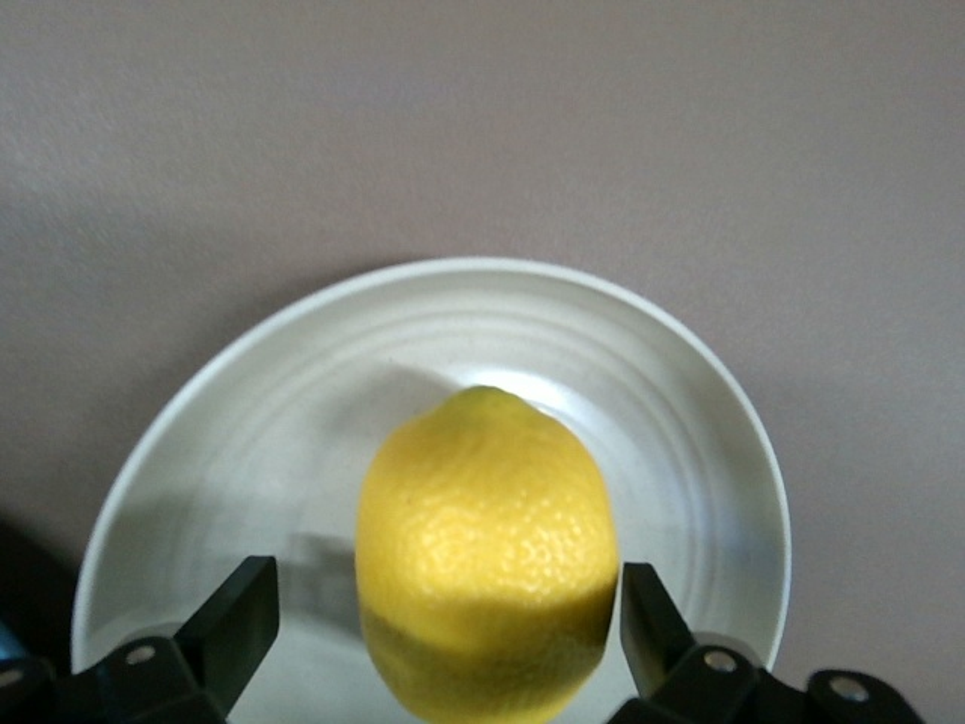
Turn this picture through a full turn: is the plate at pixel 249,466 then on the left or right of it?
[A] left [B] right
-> A
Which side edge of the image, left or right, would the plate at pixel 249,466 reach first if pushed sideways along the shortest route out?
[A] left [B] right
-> A
